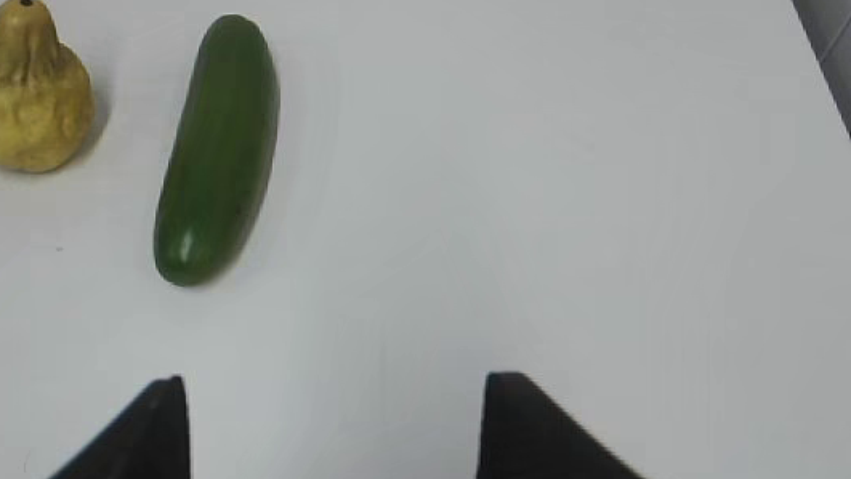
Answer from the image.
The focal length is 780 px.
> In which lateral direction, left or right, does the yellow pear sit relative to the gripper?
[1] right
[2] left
[2] left
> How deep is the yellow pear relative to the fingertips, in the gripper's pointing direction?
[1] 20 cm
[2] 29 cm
[2] 29 cm
